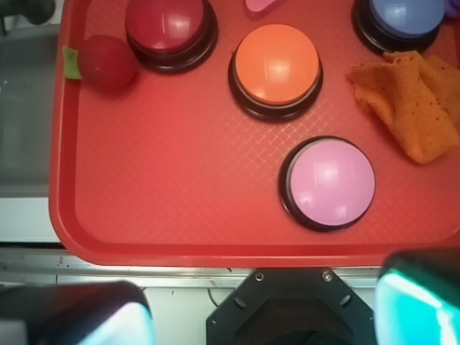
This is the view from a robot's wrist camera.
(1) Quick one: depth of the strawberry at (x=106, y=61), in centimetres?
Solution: The strawberry at (x=106, y=61) lies at roughly 25.1 cm from the camera.
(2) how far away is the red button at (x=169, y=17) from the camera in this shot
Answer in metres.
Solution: In this image, the depth of the red button at (x=169, y=17) is roughly 0.258 m.
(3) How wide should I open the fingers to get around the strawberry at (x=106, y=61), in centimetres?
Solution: Edge to edge, the strawberry at (x=106, y=61) spans 4.5 cm.
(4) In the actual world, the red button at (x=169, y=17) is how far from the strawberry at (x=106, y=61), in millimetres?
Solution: The red button at (x=169, y=17) and the strawberry at (x=106, y=61) are 66 mm apart.
